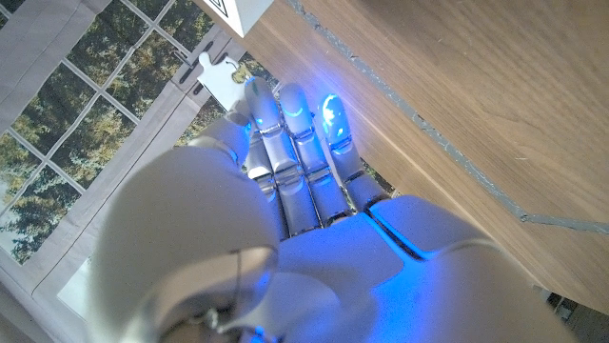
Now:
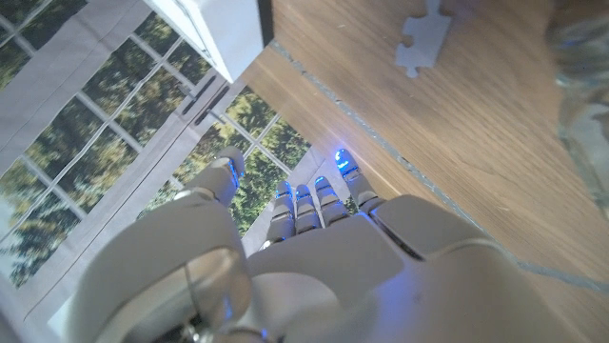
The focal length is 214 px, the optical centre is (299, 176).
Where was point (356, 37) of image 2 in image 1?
out of view
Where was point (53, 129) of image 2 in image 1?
[40, 100]
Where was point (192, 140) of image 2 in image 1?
[192, 111]
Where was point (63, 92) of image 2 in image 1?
[47, 59]
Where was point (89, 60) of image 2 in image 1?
[73, 23]
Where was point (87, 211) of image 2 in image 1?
[86, 186]
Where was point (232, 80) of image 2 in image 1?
[243, 33]
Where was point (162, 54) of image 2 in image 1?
[153, 18]
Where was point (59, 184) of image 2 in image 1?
[53, 158]
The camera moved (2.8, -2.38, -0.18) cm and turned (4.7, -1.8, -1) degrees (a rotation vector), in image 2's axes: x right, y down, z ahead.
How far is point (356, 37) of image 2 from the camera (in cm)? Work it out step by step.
Match in image 1: out of view, so can't triangulate
Estimated depth ≈ 17.9 cm
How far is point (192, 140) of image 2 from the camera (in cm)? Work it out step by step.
Match in image 1: (192, 111)
Lens distortion: small
With the camera's turn undone = (192, 111) rotated by (-4.7, 1.8, 1) degrees = (203, 129)
Shift in x = 203 - 192 = 11 px
Pixels from centre = 203 - 299 = -96 px
Depth = (focal length × move right - pixels from centre × move ahead) / shift = (214 × 2.8 - (-96) × (-0.18)) / 11 = (599.2 - 17.28) / 11 = 581.92 / 11 = 52.9 cm
